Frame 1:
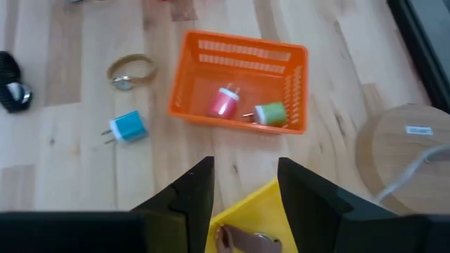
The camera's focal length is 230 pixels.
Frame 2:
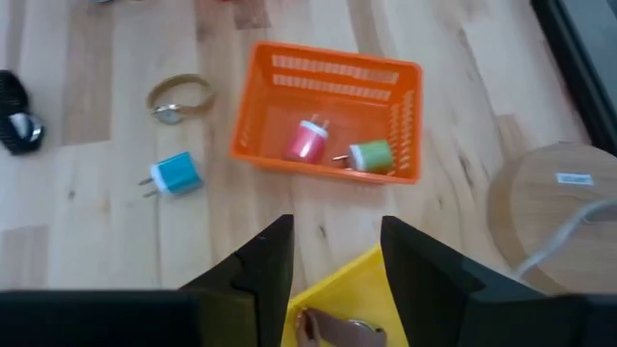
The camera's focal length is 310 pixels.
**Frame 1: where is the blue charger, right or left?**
left

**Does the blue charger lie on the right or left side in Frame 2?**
left

